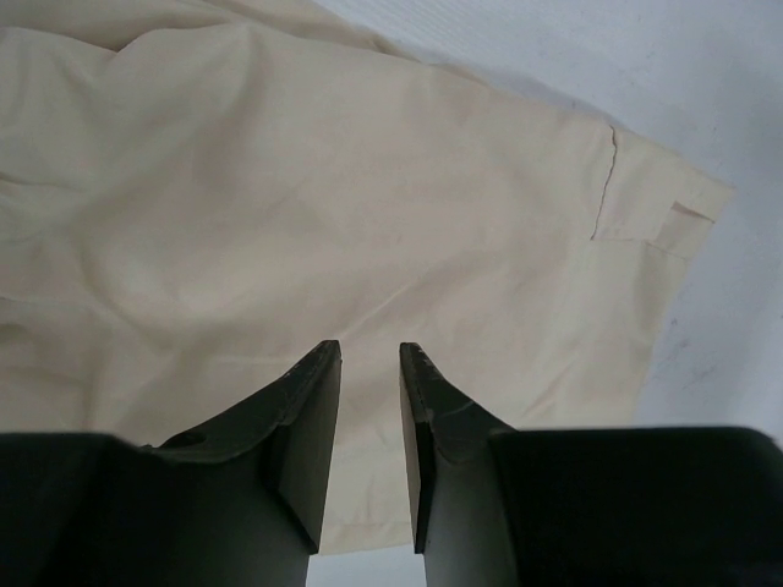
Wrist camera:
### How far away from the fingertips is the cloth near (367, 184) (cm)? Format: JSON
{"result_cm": 9.5}

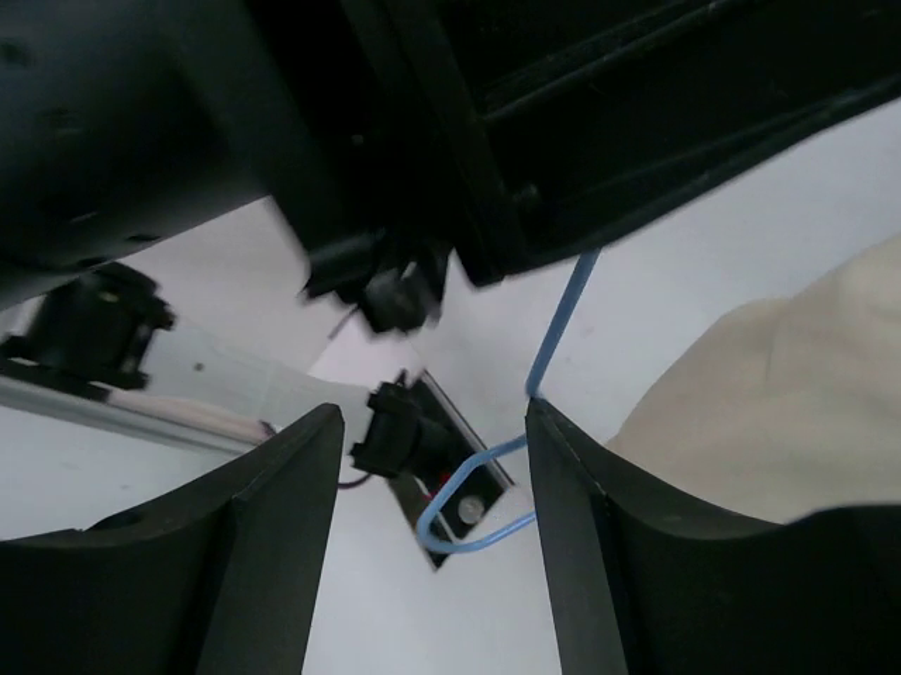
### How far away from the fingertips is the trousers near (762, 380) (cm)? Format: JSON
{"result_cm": 37.6}

